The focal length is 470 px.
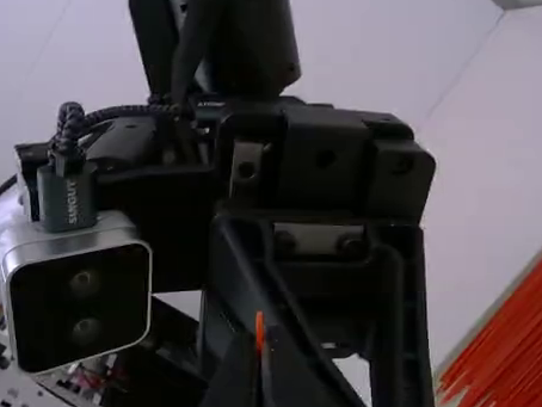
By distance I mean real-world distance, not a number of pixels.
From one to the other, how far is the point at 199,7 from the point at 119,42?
1.961 feet

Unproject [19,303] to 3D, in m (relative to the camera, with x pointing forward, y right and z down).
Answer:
(0.129, -0.070, 0.028)

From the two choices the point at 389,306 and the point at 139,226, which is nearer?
the point at 389,306

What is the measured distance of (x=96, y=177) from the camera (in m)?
0.139

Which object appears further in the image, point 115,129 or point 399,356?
point 115,129

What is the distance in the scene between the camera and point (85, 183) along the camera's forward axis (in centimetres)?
13.6

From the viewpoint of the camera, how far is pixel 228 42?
19.5 cm

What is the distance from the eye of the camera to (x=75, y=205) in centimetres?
13.7

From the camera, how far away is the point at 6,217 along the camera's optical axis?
0.247 meters

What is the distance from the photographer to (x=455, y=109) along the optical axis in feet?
2.471

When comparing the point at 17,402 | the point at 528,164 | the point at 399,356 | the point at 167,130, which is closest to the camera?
the point at 399,356

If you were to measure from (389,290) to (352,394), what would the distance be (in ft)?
0.124

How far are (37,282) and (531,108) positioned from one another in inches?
24.67

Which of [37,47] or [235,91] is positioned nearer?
[235,91]

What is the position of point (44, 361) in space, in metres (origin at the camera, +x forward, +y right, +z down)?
(0.141, -0.068, 0.048)

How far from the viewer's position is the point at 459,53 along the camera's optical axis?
79.2 cm

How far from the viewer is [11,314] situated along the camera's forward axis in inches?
5.10

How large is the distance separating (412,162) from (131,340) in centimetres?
10.8

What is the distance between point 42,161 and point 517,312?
44.1cm

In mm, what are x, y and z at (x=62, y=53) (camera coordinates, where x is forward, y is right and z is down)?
(712, -327, -236)

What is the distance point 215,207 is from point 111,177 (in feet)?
0.126

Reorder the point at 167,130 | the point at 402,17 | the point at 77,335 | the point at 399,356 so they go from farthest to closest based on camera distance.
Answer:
the point at 402,17
the point at 167,130
the point at 77,335
the point at 399,356

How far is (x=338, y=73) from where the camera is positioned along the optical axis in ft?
2.553
